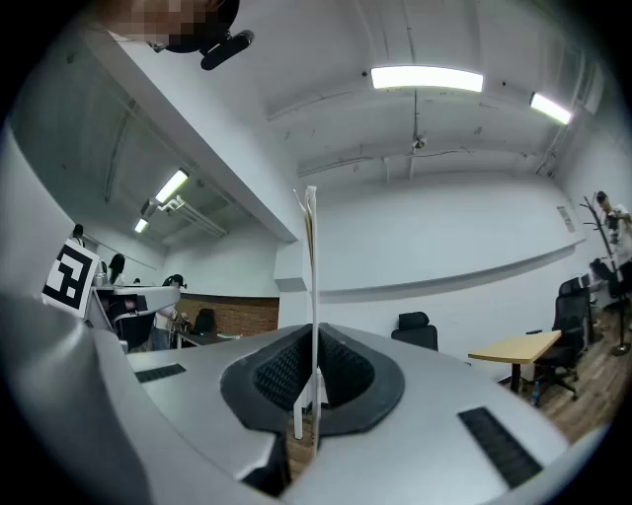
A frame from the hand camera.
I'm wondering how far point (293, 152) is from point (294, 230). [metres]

1.291

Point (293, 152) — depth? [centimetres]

209.6

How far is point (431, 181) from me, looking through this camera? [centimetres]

189.4

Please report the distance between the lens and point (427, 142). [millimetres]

1640

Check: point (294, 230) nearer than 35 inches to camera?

No

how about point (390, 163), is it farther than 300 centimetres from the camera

No

